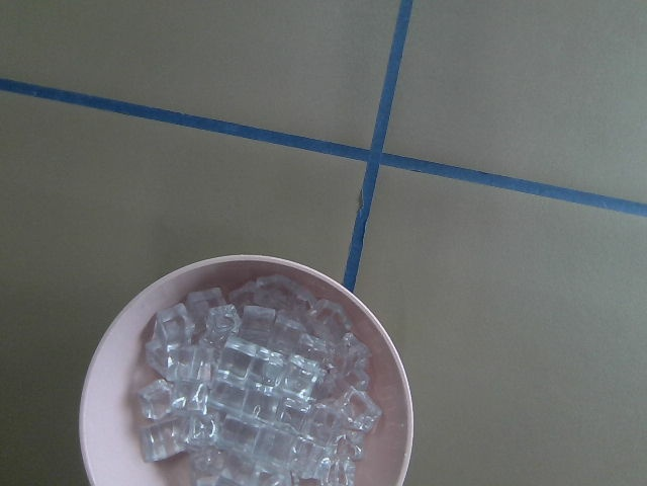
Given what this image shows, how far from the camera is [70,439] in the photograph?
0.377 meters

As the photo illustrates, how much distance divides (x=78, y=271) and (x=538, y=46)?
42.3 centimetres

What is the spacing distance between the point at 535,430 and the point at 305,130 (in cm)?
30.7

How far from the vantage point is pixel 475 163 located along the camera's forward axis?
385 mm

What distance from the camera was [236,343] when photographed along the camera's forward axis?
1.049ft

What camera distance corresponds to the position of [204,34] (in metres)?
0.391

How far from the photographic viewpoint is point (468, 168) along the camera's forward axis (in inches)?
15.14

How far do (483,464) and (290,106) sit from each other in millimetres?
330

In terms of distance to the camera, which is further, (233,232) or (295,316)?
(233,232)

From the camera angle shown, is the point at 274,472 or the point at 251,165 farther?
the point at 251,165

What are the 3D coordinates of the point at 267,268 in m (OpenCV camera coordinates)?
(-0.038, 0.018, 0.309)

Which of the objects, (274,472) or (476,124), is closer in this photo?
(274,472)

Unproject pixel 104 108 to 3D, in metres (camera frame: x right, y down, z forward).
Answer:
(-0.183, -0.110, 0.389)

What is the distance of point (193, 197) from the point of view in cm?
38.6

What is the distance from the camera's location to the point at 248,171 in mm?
386

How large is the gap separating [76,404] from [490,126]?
40.8 centimetres

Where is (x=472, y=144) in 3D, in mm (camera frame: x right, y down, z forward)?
(122, -80, 385)

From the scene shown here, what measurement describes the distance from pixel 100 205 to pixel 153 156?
0.059 metres

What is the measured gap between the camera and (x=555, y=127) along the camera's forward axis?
0.385 metres

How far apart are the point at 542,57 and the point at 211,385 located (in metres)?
0.366

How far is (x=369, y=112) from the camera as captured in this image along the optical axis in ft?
1.270
